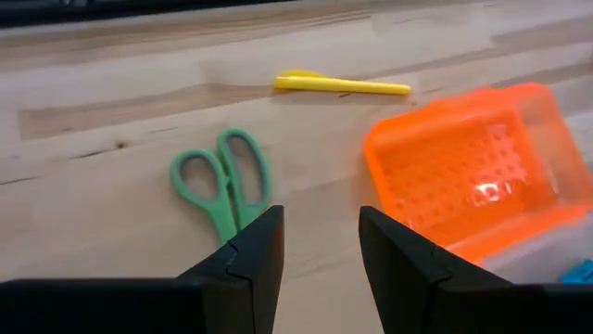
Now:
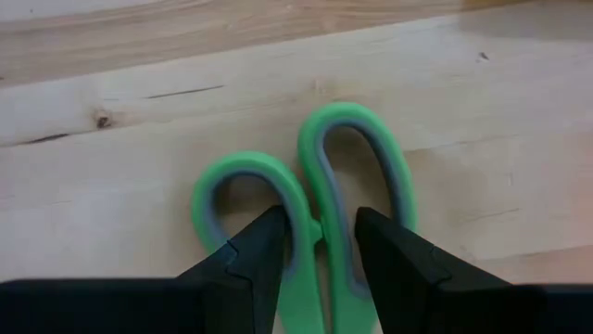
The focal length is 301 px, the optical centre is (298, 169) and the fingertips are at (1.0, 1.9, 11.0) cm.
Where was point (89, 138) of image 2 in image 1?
[113, 153]
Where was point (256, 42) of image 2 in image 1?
[191, 109]
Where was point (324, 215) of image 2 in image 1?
[230, 173]
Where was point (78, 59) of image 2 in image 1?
[109, 120]
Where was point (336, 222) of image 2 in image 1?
[235, 176]
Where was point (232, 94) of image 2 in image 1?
[183, 130]
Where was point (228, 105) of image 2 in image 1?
[180, 134]
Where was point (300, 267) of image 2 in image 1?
[222, 196]
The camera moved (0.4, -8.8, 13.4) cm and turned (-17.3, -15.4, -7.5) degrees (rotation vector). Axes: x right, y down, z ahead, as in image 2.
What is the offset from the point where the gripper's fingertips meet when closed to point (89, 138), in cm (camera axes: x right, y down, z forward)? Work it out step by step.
Match in image 1: (113, 153)
Lens distortion: small
Without the rotation = (113, 153) rotated by (17.3, 15.4, 7.5) degrees = (211, 46)
Disparity in x = 211 - 89 = 122 px
Pixels from centre = 211 - 298 = -87 px
Depth = (focal length × move right - pixels from centre × move ahead) / disparity = (301 × 0.4 - (-87) × 13.4) / 122 = (120.4 - (-1165.8)) / 122 = 1286.2 / 122 = 10.5 cm
Right of the camera = (x - centre x) × depth / focal length = (89 - 298) × 10.5 / 301 = -7.3 cm
Down from the camera = (y - centre y) × depth / focal length = (138 - 169) × 10.5 / 301 = -1.1 cm
From the fingertips = (right, down, depth) - fingertips = (-7.3, -1.1, 10.5) - (1.0, 1.9, 11.0) = (-8.3, -3.0, -0.5) cm
Is that point where the fingertips would close? no
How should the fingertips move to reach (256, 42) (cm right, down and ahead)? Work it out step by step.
Match in image 1: (191, 109)
Lens distortion: small
Without the rotation = (191, 109) rotated by (17.3, 15.4, 7.5) degrees = (285, 2)
Disparity in y = 2 - 42 = -40 px
Pixels from centre = 2 - 169 = -167 px
Depth = (focal length × move down - pixels from centre × move ahead) / disparity = (301 × (-8.8) - (-167) × 13.4) / (-40) = (-2648.8 - (-2237.8)) / (-40) = -411 / (-40) = 10.3 cm
Right of the camera = (x - centre x) × depth / focal length = (256 - 298) × 10.3 / 301 = -1.4 cm
Down from the camera = (y - centre y) × depth / focal length = (42 - 169) × 10.3 / 301 = -4.3 cm
From the fingertips = (right, down, depth) - fingertips = (-1.4, -4.3, 10.3) - (1.0, 1.9, 11.0) = (-2.4, -6.2, -0.7) cm
Is that point where the fingertips would close? no
